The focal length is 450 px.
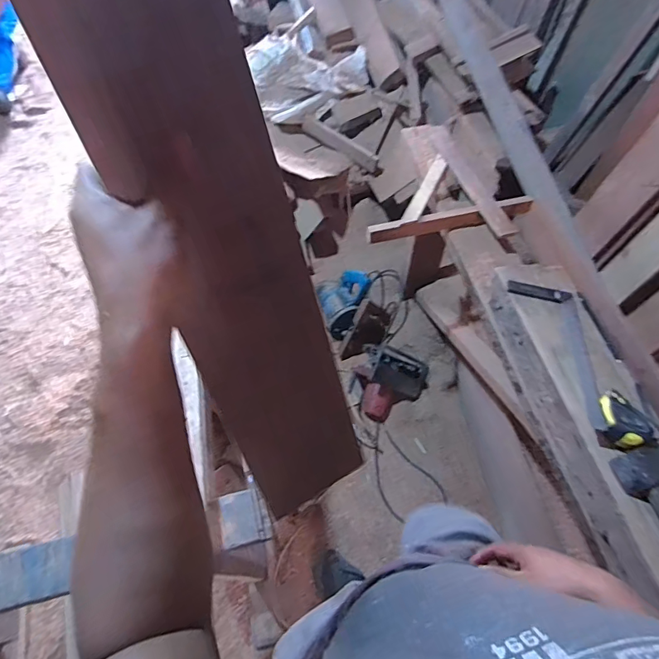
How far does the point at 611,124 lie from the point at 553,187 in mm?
489

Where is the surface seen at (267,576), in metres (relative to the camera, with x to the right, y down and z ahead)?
(-0.175, 0.695, 1.252)

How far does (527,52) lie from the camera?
1468mm

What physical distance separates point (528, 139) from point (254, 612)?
150.9cm

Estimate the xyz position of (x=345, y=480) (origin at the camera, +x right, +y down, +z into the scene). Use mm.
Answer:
(52, 480, 1418)

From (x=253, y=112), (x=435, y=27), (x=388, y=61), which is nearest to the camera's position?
(x=253, y=112)

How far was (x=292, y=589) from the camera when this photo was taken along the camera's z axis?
1.262 metres

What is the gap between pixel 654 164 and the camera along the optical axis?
3.685 ft

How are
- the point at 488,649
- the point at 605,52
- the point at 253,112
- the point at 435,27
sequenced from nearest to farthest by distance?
1. the point at 488,649
2. the point at 253,112
3. the point at 605,52
4. the point at 435,27

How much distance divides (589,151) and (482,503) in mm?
1216

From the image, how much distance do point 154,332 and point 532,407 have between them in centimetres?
70.7

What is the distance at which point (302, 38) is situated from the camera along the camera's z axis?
5.907 feet

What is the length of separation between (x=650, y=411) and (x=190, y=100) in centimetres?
79.0

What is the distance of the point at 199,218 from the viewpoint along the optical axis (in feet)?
1.150

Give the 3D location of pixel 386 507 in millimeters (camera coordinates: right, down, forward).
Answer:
(174, 549, 1372)

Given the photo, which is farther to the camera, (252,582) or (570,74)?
(570,74)

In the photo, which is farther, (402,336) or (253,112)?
(402,336)

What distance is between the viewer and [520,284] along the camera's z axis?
0.851 metres

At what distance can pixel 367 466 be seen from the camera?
1.442 meters

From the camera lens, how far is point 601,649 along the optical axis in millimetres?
252

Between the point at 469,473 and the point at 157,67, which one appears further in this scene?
the point at 469,473

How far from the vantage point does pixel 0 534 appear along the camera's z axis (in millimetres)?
1379

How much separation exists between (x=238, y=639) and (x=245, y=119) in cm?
132.4
